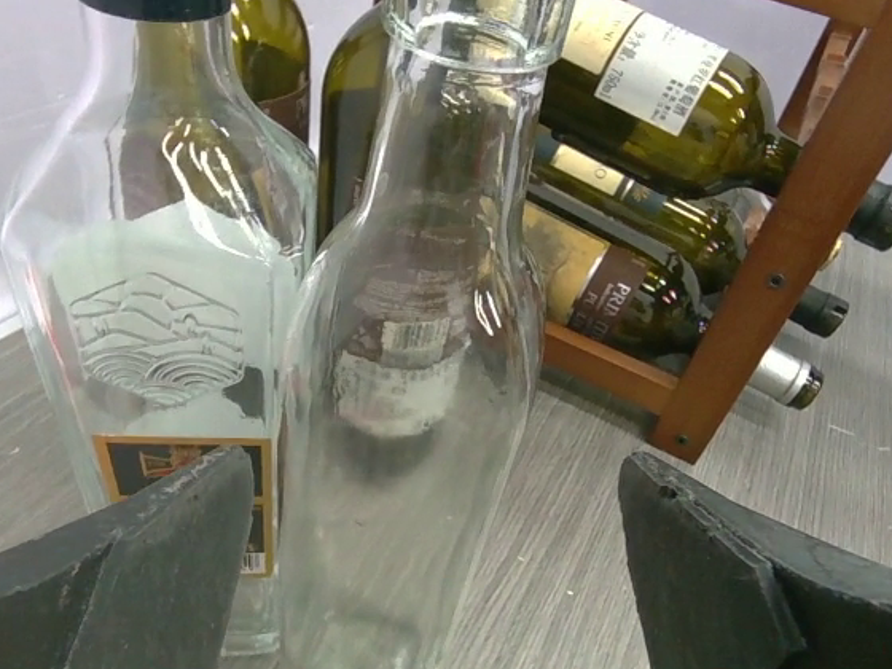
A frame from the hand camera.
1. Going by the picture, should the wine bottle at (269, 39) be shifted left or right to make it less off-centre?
Right
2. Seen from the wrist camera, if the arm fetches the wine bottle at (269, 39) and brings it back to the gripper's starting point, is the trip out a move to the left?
Yes
